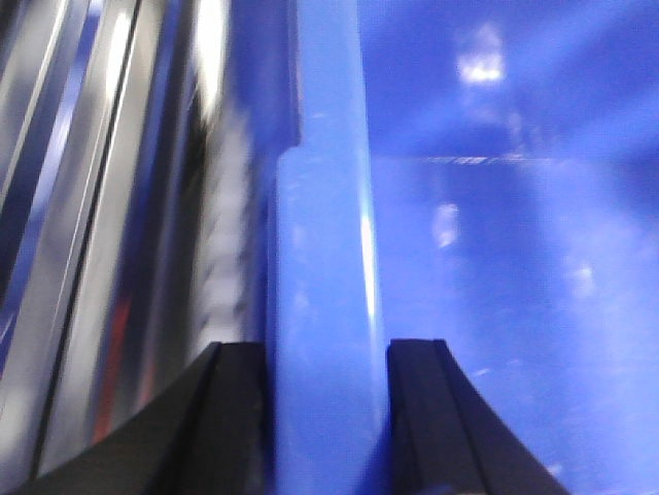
**Question:** Can you tell how far the point at column 124, row 211 is from the camera, in meters? Leave out the unit.
**Answer:** 0.366

**Question:** Can you tell how far the point at column 47, row 281 is from the camera, in meters? Leave out the unit.
**Answer:** 0.324

**Question:** Can you tell how far the point at column 379, row 198 is from the camera, in meters? Leave out the unit.
**Answer:** 0.309

**Question:** Can you tell how far the point at column 617, row 275 is from the camera, in meters? Leave out the unit.
**Answer:** 0.308

**Question:** Can you tell how far the point at column 308, row 322 is from the camera, in meters? Leave out the unit.
**Answer:** 0.095

**Question:** Can you tell how far the point at column 424, row 293 is from the camera, in meters? Leave out the unit.
**Answer:** 0.289

**Question:** how far away is the point at column 124, row 211 from the point at column 379, row 198
Give it in meters. Leave out the unit.
**Answer:** 0.185

**Question:** The point at column 483, row 258 closer than 0.16 metres to the lens?
**Answer:** No.

